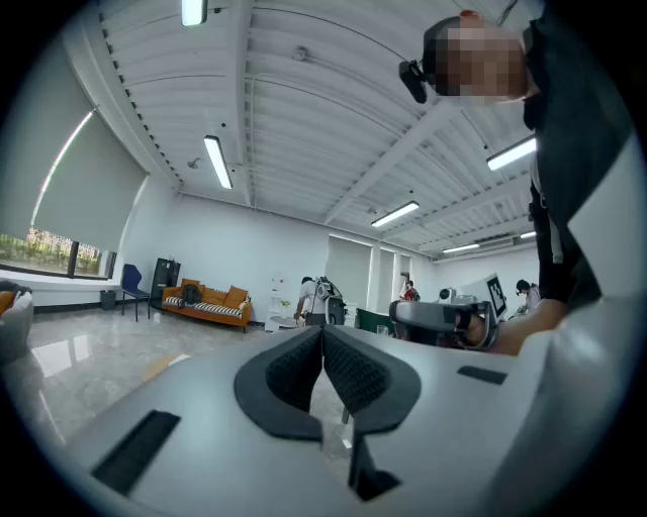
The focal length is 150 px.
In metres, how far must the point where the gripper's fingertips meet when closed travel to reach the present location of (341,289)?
4.060

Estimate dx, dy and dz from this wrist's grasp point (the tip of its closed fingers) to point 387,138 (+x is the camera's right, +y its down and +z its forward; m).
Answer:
(0.793, -1.433, 1.403)

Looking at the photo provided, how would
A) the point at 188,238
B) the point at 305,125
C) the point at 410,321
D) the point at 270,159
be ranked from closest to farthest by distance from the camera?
the point at 410,321 < the point at 305,125 < the point at 270,159 < the point at 188,238

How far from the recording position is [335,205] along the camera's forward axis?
3286 millimetres

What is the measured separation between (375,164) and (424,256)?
4.675m

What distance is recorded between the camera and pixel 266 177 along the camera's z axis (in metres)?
2.588

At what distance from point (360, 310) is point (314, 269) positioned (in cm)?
155.1

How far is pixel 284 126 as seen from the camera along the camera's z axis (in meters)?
1.539

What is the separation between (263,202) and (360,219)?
8.106ft

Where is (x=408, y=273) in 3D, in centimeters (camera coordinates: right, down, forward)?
(311.3, 76.8, 497.0)

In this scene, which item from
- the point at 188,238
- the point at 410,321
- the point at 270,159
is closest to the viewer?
the point at 410,321

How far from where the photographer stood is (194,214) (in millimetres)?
2978

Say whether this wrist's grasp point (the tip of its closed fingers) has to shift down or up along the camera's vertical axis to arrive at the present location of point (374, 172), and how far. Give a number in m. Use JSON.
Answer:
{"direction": "up", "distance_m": 1.198}

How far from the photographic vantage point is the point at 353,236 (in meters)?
4.431

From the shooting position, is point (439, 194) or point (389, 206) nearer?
point (439, 194)

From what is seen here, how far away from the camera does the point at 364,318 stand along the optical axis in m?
3.494

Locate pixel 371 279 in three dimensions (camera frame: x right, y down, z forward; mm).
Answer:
(1492, 828, 4397)

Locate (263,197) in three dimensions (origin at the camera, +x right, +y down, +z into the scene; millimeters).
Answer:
(-1375, -1282, 3329)

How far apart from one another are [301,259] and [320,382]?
2705mm

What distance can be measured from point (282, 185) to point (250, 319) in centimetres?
296.8

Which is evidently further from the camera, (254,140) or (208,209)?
(208,209)

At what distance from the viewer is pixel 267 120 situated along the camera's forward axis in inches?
56.97

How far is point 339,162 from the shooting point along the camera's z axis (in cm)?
205.7

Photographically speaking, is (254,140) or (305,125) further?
(254,140)

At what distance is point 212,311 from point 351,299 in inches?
131.01

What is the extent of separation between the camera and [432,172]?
183.1 cm

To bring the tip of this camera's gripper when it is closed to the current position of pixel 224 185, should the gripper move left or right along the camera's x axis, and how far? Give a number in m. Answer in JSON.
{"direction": "left", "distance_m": 1.730}
